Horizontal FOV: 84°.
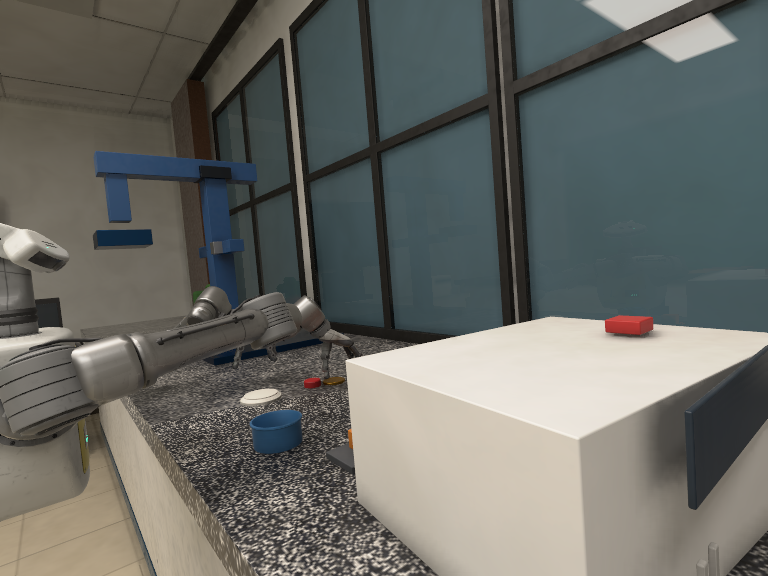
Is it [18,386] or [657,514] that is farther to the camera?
[18,386]

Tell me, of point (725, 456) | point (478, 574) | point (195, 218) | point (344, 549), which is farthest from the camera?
point (195, 218)

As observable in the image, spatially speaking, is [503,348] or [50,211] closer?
[503,348]

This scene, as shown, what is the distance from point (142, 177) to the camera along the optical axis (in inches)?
67.72

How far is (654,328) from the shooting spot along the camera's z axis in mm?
676

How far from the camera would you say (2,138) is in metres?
3.917

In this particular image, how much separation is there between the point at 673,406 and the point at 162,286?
5141 millimetres

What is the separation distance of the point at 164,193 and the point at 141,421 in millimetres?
4244

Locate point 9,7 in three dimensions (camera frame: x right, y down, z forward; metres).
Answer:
(-2.394, -1.793, 2.707)

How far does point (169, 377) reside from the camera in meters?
1.579

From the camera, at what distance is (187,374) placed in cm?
160.4

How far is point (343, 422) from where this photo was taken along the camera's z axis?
3.212 ft

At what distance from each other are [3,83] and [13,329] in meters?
4.376

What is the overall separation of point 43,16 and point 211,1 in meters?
1.129

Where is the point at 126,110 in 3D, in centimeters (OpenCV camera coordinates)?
(-271.3, -187.0, 446.1)

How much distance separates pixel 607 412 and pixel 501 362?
193 mm

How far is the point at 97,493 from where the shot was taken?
2631mm

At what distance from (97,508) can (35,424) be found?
97.77 inches

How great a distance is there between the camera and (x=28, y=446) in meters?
0.620

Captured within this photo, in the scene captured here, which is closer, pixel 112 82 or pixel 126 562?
pixel 126 562

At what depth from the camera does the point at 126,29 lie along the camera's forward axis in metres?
3.043

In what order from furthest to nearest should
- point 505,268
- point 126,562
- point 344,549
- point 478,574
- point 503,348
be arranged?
point 126,562, point 505,268, point 503,348, point 344,549, point 478,574

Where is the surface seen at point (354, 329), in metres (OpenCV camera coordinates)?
(-0.154, 0.216, 2.205)
